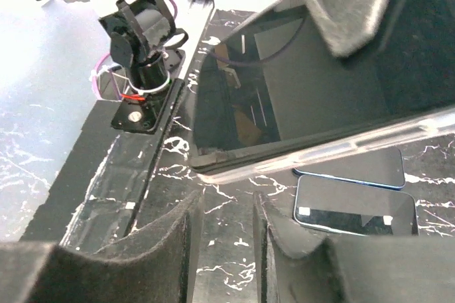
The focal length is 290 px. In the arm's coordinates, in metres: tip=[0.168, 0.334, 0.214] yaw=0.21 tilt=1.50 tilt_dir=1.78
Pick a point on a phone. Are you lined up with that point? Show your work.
Phone: at (339, 207)
Spot straight below the gripper: (226, 196)
Gap right in the image ≈ 0.135 m
Gap up in the image ≈ 0.091 m (measured parallel to the ground, though from here the point appears below the landing spot)
Image right, in the arm's axes = (cos(yaw), sin(yaw)) = (cos(0.21), sin(0.21)) = (0.978, 0.208)
Image up, in the arm's axes = (-sin(yaw), cos(yaw)) = (-0.208, 0.978)
Move = gap right × image right + gap up × image up = 0.135 × (0.978, 0.208) + 0.091 × (-0.208, 0.978) = (0.113, 0.117) m
Goal = tip + move = (0.168, 0.334) + (0.113, 0.117) = (0.281, 0.451) m
Distance to move = √(0.113² + 0.117²) = 0.163 m
Lined up (within 0.02 m)? 0.163 ≥ 0.02, so no
